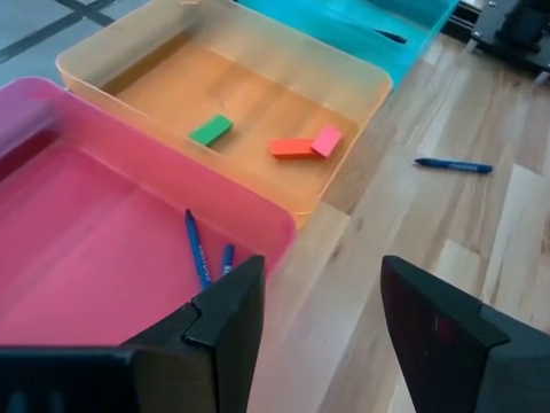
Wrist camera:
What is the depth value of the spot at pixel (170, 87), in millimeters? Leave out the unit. 405
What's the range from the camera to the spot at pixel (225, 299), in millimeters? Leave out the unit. 76
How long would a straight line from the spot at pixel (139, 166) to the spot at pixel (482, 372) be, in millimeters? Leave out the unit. 309
